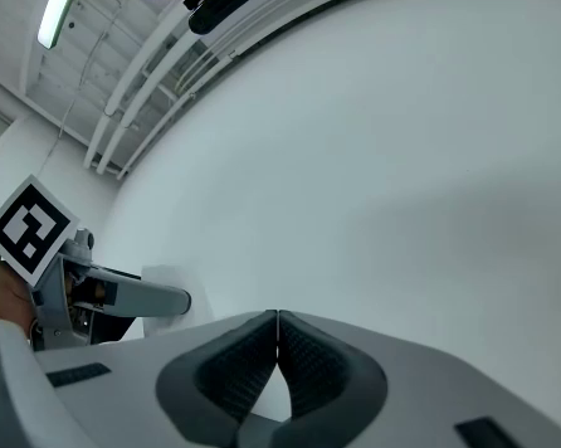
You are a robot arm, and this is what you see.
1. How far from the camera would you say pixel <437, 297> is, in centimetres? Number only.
12.7
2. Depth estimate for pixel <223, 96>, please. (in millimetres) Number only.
787
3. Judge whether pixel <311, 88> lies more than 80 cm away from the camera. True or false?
false
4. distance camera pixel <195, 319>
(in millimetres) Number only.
177
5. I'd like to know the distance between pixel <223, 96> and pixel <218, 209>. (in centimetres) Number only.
73.1
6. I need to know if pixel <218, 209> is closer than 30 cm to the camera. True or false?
false
